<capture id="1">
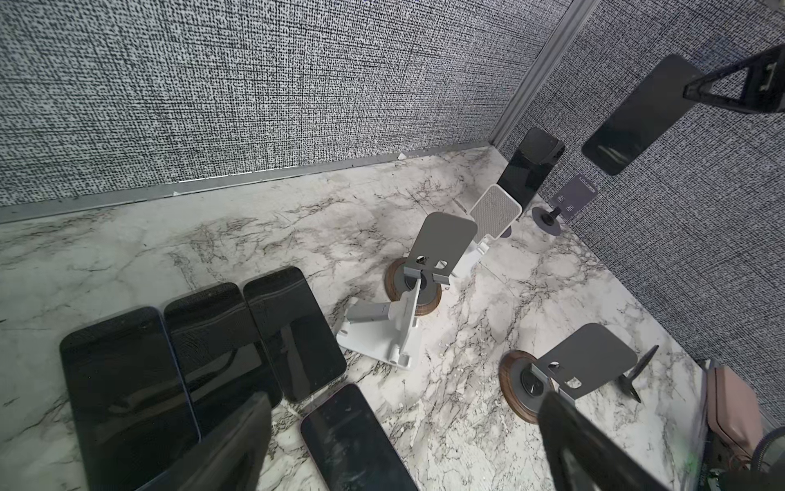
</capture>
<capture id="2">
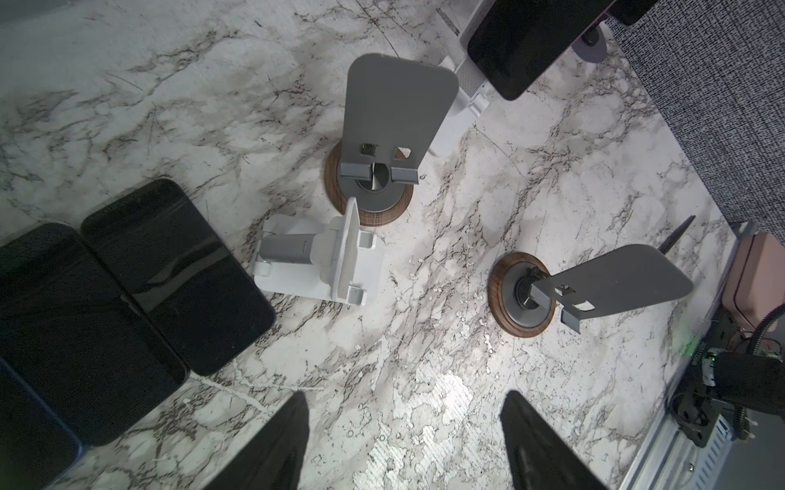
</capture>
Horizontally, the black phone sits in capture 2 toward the left.
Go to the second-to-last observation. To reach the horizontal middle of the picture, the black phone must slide right.
